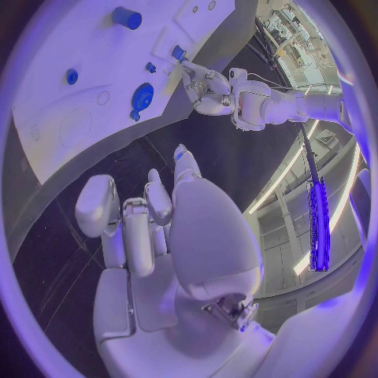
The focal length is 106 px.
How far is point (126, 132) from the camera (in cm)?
27.4
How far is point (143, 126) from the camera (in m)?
0.332
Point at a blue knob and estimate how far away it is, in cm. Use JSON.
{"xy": [141, 97], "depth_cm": 19.4}
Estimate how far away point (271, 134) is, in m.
0.846
